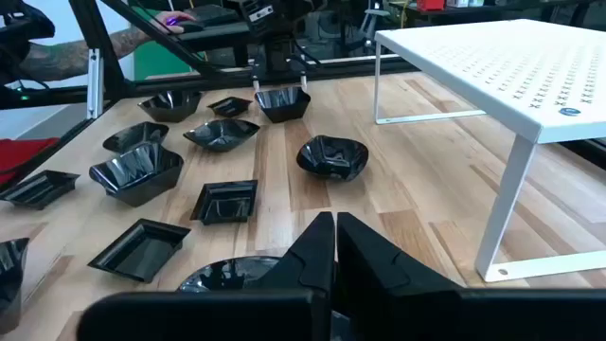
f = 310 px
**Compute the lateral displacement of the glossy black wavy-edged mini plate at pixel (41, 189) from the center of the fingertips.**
From here, 341 millimetres left.

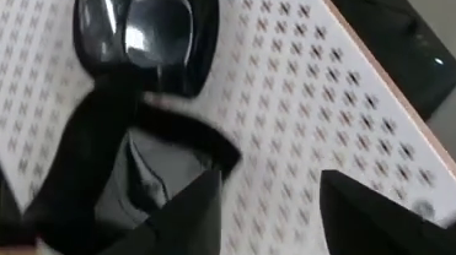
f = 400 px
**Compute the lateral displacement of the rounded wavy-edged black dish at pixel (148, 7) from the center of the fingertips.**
From here, 59 millimetres left.

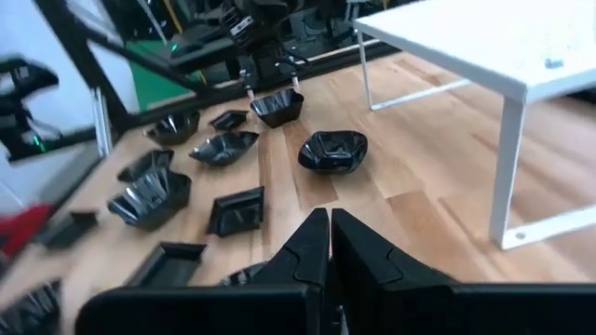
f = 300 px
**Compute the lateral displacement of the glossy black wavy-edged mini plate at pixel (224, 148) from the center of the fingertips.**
From here, 134 millimetres left.

